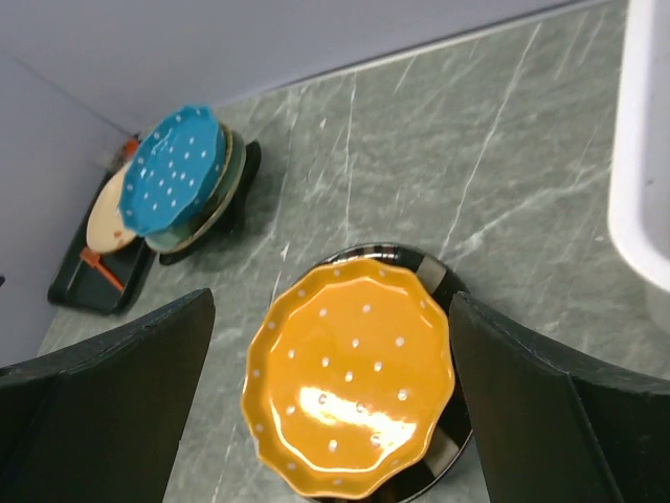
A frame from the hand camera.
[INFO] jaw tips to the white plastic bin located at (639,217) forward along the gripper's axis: 46 mm
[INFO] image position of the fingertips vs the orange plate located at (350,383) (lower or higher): higher
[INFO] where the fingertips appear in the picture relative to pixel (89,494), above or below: above
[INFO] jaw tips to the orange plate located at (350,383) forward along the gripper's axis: 52 mm
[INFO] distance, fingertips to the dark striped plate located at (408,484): 208 mm
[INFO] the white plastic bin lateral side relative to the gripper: right
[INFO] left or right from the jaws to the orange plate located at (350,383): right
